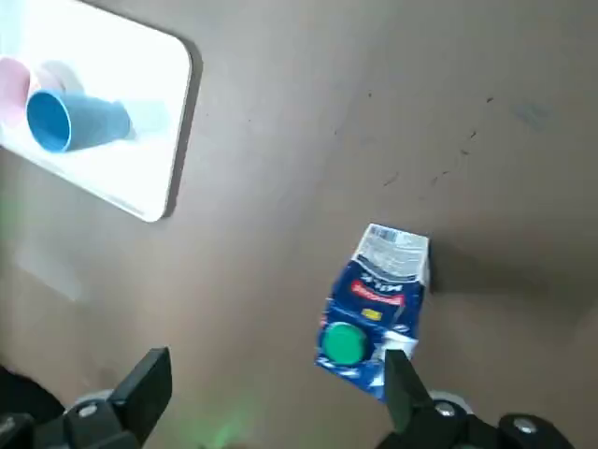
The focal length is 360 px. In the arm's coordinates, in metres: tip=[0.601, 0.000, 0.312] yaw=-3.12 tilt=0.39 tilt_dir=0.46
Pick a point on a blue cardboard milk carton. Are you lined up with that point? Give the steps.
Blue cardboard milk carton: at (370, 318)
Going straight down, the gripper lands at: (383, 204)
Error right in the image ≈ 0.019 m, after correcting for the viewing angle (in raw pixels, the point is left of the landing spot)
Error up in the image ≈ -0.046 m
Image right, in the arm's axes = (cos(yaw), sin(yaw)) = (cos(-3.12), sin(-3.12)) = (-1.000, -0.022)
Image up, in the arm's axes = (-sin(yaw), cos(yaw)) = (0.022, -1.000)
Move = error right × image right + error up × image up = 0.019 × (-1.000, -0.022) + (-0.046) × (0.022, -1.000) = (-0.020, 0.046) m
New position = tip + move = (0.601, 0.000) + (-0.020, 0.046) = (0.581, 0.046) m
Length of the move = √((-0.020)² + 0.046²) = 0.050 m
Lined up (within 0.02 m)? 0.050 ≥ 0.02, so no
